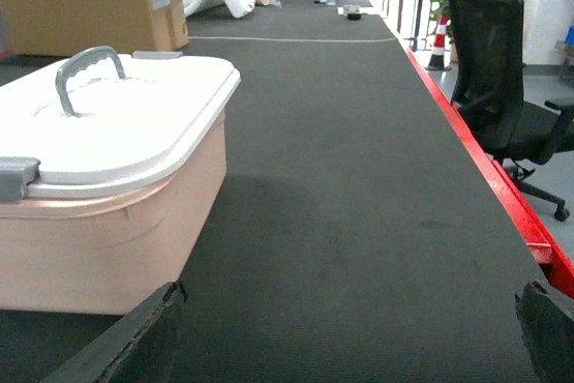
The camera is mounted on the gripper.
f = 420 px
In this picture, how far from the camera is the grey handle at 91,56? Roughly 40.7 cm from the viewpoint.
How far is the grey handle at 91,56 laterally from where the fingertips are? Something like 23.1 cm to the left.
